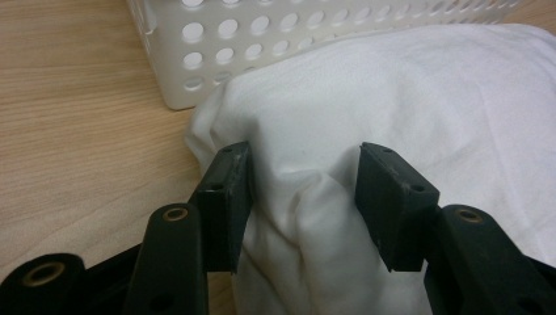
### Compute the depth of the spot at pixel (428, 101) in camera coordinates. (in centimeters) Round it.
12 cm.

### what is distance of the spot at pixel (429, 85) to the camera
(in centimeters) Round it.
12 cm.

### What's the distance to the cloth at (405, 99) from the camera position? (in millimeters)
119 mm.

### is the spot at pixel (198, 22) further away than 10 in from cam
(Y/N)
N.

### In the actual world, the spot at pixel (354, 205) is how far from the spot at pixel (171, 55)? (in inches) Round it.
4 in.

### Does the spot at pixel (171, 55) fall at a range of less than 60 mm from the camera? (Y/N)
N.

